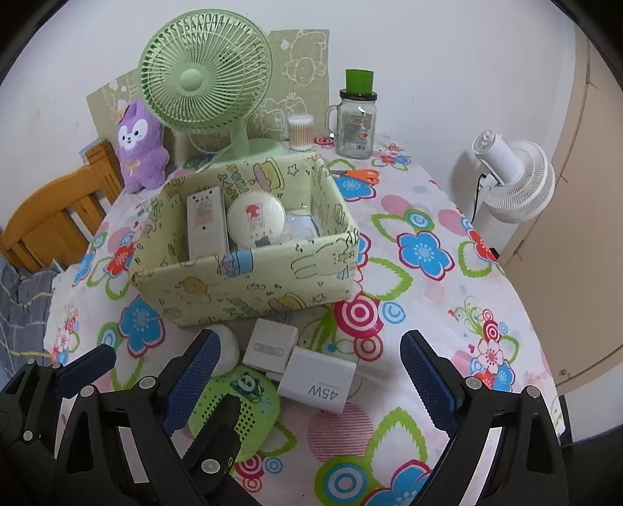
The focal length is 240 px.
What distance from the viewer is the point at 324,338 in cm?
23.0

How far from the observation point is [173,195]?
0.25m

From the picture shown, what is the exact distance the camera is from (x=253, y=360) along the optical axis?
19.4 cm

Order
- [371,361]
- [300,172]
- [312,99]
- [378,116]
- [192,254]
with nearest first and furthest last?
1. [371,361]
2. [192,254]
3. [300,172]
4. [312,99]
5. [378,116]

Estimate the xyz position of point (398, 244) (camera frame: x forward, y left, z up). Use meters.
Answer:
(0.303, -0.117, 0.029)

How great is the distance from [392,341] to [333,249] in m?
0.12

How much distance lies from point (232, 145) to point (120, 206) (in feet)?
0.99

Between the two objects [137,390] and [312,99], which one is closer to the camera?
[137,390]

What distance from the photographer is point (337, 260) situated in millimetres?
191

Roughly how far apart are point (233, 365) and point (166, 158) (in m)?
0.47

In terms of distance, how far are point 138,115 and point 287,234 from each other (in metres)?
0.46

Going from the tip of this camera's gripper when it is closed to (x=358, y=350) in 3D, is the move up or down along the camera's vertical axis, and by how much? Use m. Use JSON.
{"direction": "down", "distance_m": 0.045}

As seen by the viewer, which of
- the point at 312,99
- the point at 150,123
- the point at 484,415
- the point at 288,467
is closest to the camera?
the point at 484,415

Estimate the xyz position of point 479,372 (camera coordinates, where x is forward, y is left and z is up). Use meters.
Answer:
(0.190, -0.180, -0.112)

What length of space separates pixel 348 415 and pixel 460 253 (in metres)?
0.26

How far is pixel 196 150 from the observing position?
0.50 m

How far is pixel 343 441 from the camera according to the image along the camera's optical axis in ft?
0.55

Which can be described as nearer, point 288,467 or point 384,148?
point 288,467

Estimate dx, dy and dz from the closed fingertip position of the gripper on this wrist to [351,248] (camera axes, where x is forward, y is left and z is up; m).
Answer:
(0.055, -0.031, 0.051)

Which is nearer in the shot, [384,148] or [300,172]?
[300,172]

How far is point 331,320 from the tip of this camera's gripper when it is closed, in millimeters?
116

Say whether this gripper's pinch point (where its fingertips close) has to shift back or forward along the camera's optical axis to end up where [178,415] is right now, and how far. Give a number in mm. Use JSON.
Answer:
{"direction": "back", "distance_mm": 66}

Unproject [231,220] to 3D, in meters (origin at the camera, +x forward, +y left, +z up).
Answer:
(0.281, 0.097, 0.057)

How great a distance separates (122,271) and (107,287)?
0.04 metres

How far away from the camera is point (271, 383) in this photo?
0.20 metres

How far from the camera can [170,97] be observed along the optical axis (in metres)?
0.24

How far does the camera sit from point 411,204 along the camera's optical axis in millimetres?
358
